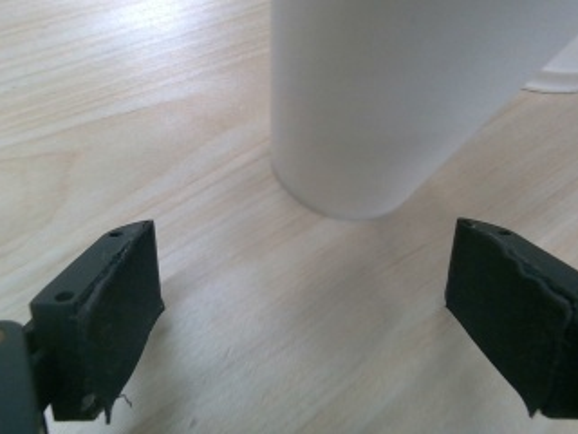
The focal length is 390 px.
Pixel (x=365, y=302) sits 4.9 inches from the camera.
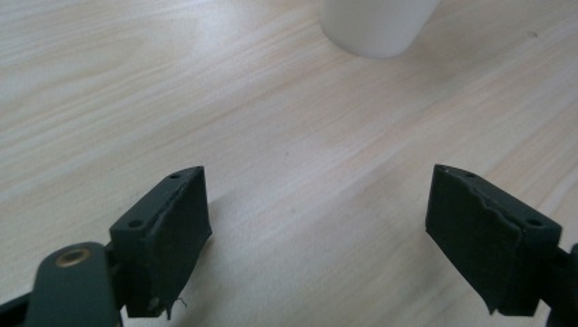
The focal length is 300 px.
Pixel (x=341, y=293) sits 4.1 inches from the camera.
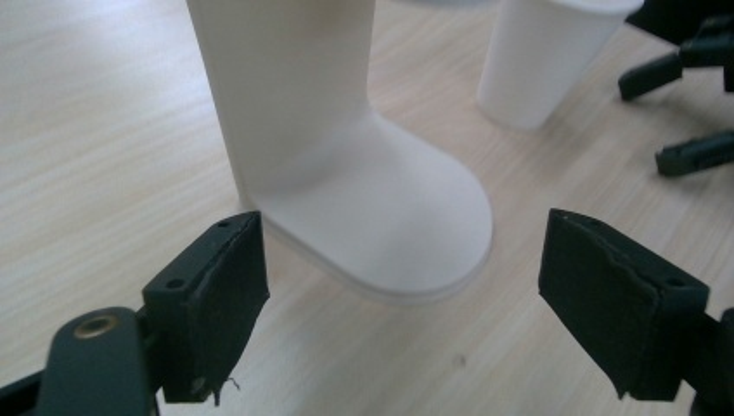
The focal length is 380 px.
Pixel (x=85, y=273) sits 7.1 inches from the camera.
